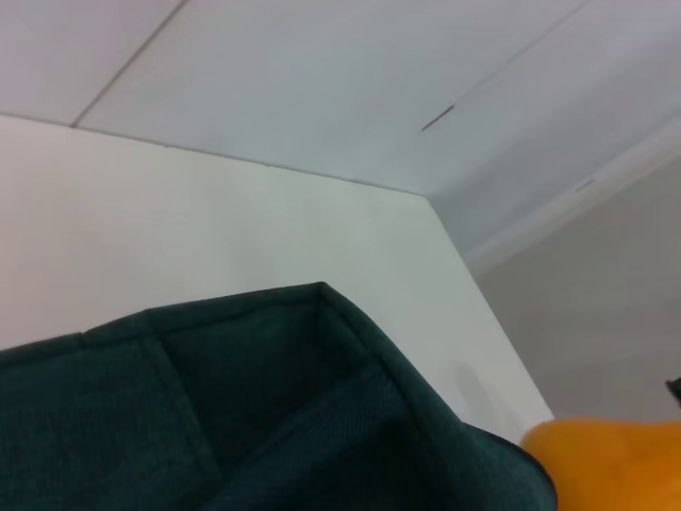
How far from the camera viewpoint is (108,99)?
0.424 meters

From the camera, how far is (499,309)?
1560mm

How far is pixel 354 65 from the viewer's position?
0.520 metres

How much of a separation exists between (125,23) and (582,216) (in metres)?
1.273

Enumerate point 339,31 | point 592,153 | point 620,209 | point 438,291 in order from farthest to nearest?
1. point 620,209
2. point 592,153
3. point 438,291
4. point 339,31

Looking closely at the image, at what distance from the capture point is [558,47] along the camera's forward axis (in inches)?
26.00

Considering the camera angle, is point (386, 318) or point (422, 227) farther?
point (422, 227)

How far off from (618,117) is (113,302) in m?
0.839

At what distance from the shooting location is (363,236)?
0.696 metres

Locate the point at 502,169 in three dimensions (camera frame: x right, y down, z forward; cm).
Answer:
(24.8, -13.0, 95.4)

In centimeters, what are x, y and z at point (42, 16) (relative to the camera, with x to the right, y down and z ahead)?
(-15.1, -12.6, 34.0)

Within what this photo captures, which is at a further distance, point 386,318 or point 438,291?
point 438,291

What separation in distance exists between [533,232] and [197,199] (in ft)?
3.486

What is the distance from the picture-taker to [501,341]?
0.844 metres

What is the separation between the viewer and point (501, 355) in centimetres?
81.8

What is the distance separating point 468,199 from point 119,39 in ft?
2.362

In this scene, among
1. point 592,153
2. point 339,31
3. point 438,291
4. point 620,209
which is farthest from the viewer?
point 620,209

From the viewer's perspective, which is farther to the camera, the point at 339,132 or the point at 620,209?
the point at 620,209

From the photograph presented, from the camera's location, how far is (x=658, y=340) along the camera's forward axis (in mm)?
1403

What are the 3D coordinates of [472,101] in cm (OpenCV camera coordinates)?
(14.8, -16.6, 69.0)

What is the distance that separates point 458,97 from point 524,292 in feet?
3.128

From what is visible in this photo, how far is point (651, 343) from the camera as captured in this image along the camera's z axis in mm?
1408

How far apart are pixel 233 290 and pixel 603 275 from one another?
46.19 inches
